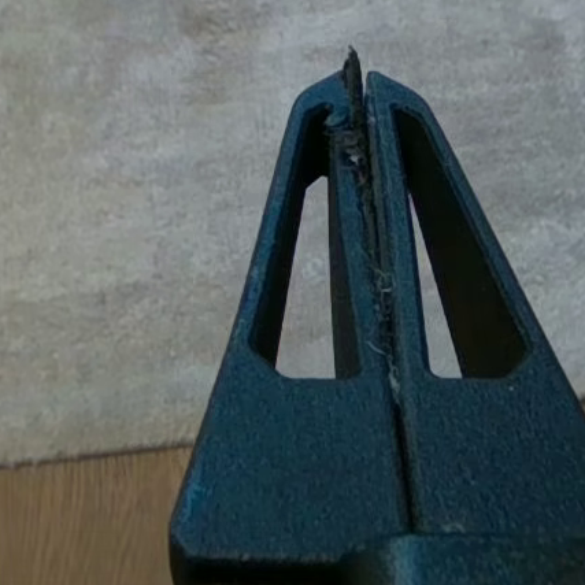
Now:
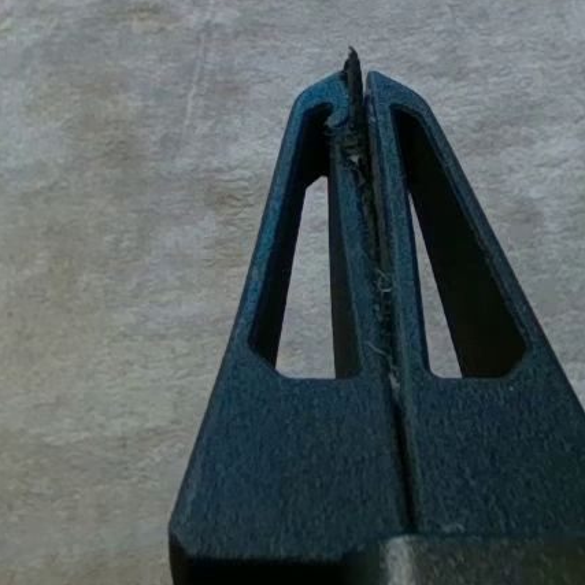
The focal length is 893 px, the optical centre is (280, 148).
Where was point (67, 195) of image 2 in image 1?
[23, 21]
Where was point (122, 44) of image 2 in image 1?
out of view
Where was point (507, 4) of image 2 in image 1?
out of view
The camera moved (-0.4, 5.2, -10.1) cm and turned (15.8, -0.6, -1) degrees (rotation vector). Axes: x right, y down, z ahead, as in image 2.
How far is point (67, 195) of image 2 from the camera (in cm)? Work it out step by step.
Same point in image 1: (23, 21)
Lens distortion: small
Without the rotation = (23, 21) rotated by (-15.8, 0.6, 1) degrees = (34, 264)
Disparity in y = 264 − 195 = 69 px
Pixels from centre = 264 − 148 = 116 px
Depth = (focal length × move down − pixels from centre × move ahead) ÷ disparity = (893 × 5.2 − 116 × (-10.1)) ÷ 69 = (4643.6 − (-1171.6)) ÷ 69 = 5815.2 ÷ 69 = 84.3 cm
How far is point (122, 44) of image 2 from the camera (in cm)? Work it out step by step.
Same point in image 1: out of view, so can't triangulate
Depth by eye ≈ 92.0 cm
